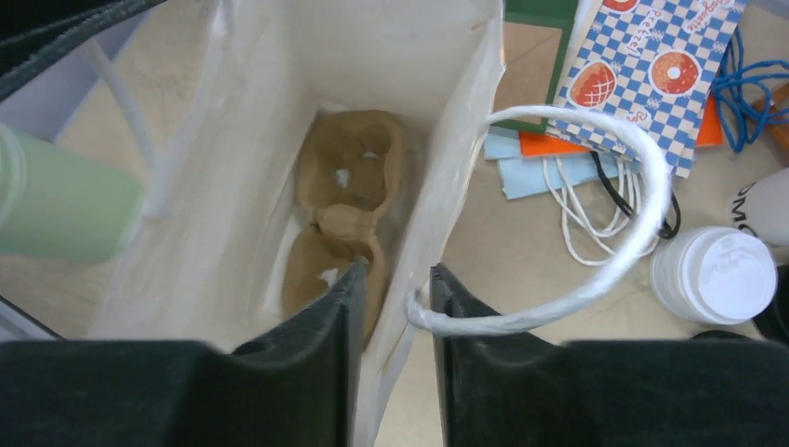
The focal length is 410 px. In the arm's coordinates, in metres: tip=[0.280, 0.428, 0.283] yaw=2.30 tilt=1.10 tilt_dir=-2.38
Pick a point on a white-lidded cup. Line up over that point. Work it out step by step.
White-lidded cup: at (714, 279)
Going straight down, the gripper lands at: (414, 298)
Error right in the image ≈ 0.272 m
Error up in the image ≈ 0.013 m
Image right, in the arm's axes = (cos(yaw), sin(yaw)) = (cos(2.30), sin(2.30)) = (-0.666, 0.746)
Image up, in the arm's axes = (-sin(yaw), cos(yaw)) = (-0.746, -0.666)
Move = error right × image right + error up × image up = 0.272 × (-0.666, 0.746) + 0.013 × (-0.746, -0.666) = (-0.191, 0.194) m
Target = tip + move = (0.280, 0.428) + (-0.191, 0.194) = (0.089, 0.622) m
Length of the move = √((-0.191)² + 0.194²) = 0.272 m
Lined up before moving (within 0.02 m)? 0.272 ≥ 0.02, so no
